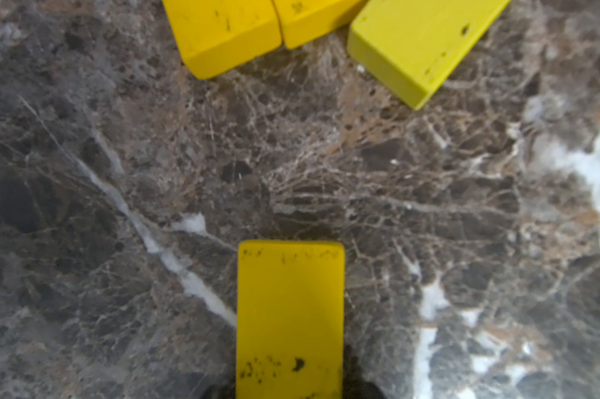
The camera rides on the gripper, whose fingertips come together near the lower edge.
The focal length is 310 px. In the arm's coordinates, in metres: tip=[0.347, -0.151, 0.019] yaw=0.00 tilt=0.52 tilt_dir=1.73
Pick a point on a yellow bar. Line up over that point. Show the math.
Yellow bar: at (291, 311)
Spot straight below the gripper: (286, 396)
Error right in the picture ≈ 0.002 m
Error up in the picture ≈ 0.027 m
Picture right, in the arm's axes = (cos(yaw), sin(yaw)) = (cos(0.00), sin(0.00)) = (1.000, 0.000)
Picture up, in the arm's axes = (-sin(yaw), cos(yaw)) = (0.000, 1.000)
Move = error right × picture right + error up × picture up = 0.002 × (1.000, 0.000) + 0.027 × (0.000, 1.000) = (0.002, 0.027) m
Target = tip + move = (0.347, -0.151) + (0.002, 0.027) = (0.349, -0.124) m
Length of the move = √(0.002² + 0.027²) = 0.027 m
Lined up before the move (within 0.02 m)? 0.027 ≥ 0.02, so no
